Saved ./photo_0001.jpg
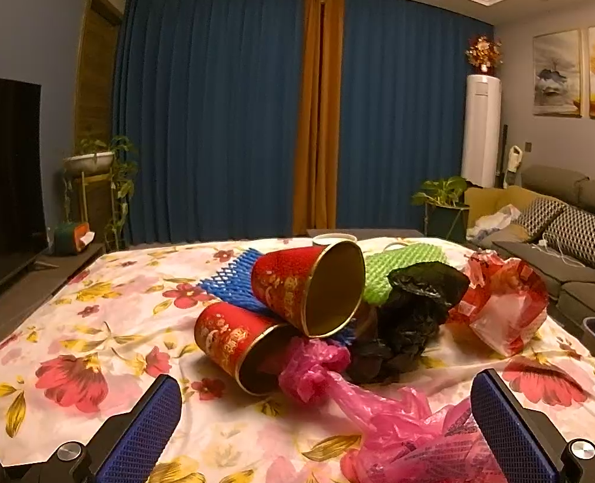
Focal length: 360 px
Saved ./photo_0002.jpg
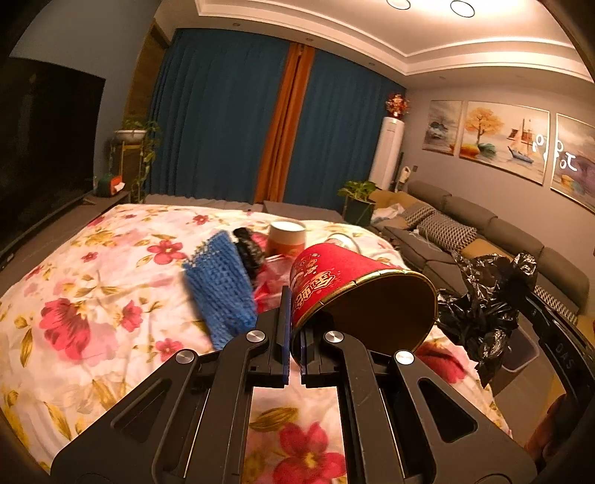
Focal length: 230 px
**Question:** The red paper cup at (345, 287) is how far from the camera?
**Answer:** 3.4 inches.

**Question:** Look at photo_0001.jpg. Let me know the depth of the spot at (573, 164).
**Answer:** 85.5 inches.

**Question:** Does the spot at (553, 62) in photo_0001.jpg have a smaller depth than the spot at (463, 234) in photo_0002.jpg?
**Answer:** No.

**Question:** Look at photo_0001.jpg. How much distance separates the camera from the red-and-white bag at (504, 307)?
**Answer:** 10.3 inches.

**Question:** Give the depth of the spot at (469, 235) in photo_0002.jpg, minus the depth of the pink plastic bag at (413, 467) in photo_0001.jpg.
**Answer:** 57.7 inches.

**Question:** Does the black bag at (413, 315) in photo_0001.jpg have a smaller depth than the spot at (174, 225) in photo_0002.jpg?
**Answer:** Yes.

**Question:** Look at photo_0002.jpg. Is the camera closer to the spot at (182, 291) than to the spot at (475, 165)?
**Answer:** Yes.

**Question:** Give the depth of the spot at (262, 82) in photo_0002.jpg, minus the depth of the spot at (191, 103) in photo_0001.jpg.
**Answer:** -16.6 inches.

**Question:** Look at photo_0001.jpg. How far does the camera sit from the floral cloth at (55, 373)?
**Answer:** 10.0 inches.

